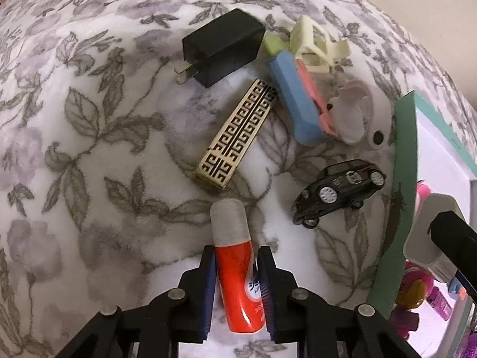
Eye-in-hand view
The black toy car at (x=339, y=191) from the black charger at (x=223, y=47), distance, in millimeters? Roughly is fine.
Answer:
About 109 mm
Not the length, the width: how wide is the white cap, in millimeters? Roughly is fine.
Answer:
About 19 mm
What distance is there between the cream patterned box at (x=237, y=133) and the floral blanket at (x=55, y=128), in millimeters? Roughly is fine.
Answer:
About 138 mm
